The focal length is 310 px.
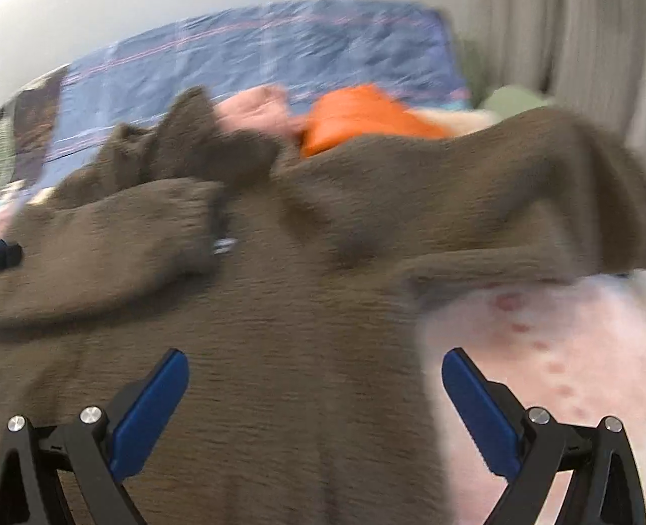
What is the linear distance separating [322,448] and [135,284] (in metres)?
0.22

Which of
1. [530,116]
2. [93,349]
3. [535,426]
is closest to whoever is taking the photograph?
[535,426]

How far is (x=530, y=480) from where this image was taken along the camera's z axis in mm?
44

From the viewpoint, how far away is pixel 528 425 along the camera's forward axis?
0.06m

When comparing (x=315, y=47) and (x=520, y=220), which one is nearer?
(x=520, y=220)

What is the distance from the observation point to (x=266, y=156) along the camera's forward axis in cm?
36.3

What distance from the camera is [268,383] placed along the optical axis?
185 mm

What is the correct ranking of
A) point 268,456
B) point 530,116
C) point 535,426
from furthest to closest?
point 530,116
point 268,456
point 535,426

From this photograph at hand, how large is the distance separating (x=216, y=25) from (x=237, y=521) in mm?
1287

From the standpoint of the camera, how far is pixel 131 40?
80.3 centimetres

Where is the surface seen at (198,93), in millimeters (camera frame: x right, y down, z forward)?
(-163, -224, 341)

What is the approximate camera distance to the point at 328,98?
42.9 cm

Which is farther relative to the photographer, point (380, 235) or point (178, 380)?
point (380, 235)

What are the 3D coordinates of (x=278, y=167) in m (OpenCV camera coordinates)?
(-0.050, -0.108, 0.337)

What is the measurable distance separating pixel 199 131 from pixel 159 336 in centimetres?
25.8

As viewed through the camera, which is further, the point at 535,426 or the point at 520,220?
the point at 520,220

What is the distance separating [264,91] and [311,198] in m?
0.25

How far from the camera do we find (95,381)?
18.6 cm

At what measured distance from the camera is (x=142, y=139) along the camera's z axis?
0.34m

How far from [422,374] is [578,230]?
0.646 feet

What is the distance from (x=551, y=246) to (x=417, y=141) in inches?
6.66

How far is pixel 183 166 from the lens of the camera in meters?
0.35

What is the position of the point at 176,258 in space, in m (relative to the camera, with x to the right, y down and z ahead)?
(-0.132, -0.003, 0.258)
